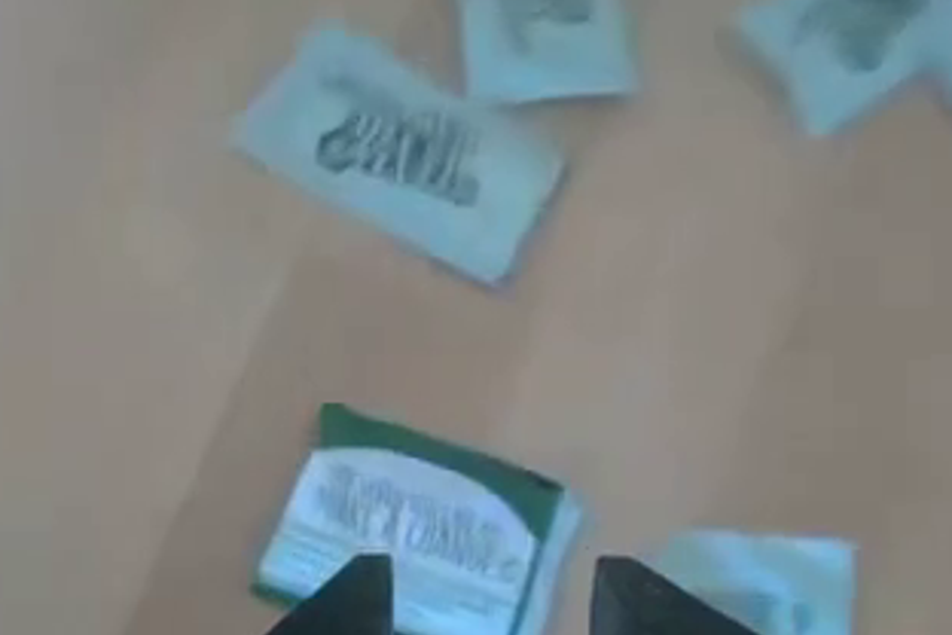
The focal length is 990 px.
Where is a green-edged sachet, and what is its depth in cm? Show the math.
Position in the image: (419, 535)
Edges: (291, 493), (554, 593)
Size in the image = √((554 - 291)² + (593 - 493)²) = 281 px
Actual size ≈ 5.2 cm
Depth = focal length × actual size / size in the image = 990 × 5.2 / 281 = 18.3 cm
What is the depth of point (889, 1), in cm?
21.8
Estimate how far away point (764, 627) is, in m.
0.18
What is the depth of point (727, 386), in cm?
19.6
